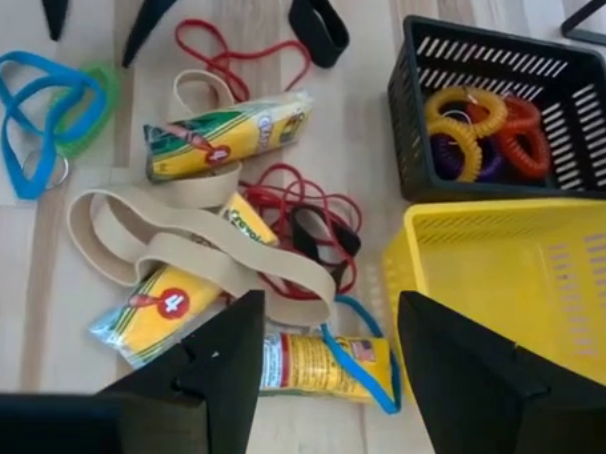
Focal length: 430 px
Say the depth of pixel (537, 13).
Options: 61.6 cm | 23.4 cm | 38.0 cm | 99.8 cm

38.0 cm

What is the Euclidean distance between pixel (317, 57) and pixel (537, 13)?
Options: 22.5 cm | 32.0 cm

22.5 cm

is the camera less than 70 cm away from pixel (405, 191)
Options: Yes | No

Yes

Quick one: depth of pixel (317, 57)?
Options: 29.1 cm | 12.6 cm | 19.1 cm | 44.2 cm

29.1 cm

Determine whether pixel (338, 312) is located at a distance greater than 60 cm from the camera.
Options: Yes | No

No

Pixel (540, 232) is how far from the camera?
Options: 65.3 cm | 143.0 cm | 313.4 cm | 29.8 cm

29.8 cm

